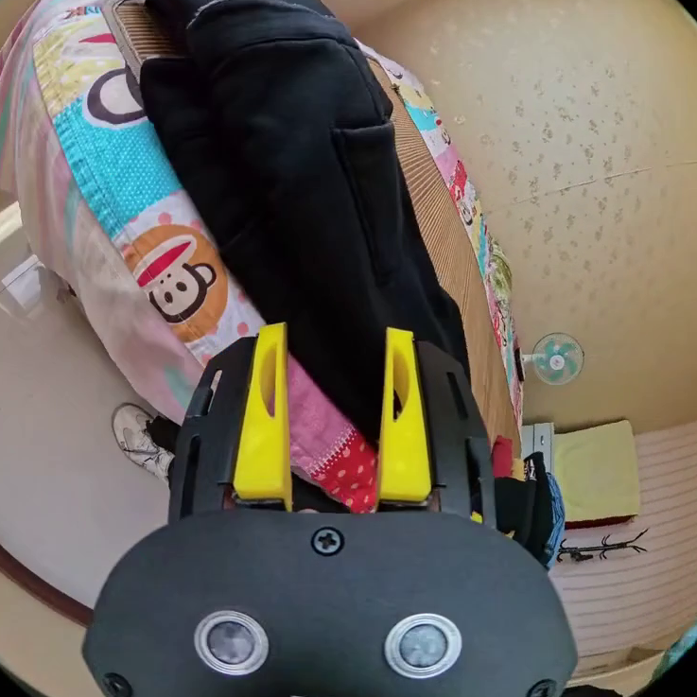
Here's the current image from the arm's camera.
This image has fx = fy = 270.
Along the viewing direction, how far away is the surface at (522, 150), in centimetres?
About 105.4 centimetres.
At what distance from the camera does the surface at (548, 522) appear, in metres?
It's about 0.622 metres away.
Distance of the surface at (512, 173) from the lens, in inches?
Approximately 46.2 inches.
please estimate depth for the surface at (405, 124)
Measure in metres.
It's 0.621 metres away.
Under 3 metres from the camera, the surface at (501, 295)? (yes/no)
yes
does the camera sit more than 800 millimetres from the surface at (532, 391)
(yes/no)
yes
